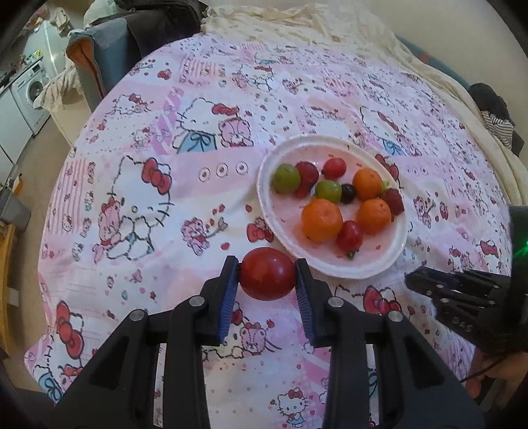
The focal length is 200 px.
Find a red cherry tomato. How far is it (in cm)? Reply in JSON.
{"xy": [266, 277], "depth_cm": 10.4}
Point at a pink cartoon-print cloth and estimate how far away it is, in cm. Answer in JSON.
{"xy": [152, 200], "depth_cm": 20.3}
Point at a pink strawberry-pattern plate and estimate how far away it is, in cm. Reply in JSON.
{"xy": [380, 249], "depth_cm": 20.9}
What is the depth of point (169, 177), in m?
0.22
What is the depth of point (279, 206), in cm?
22.3
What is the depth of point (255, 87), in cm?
33.8
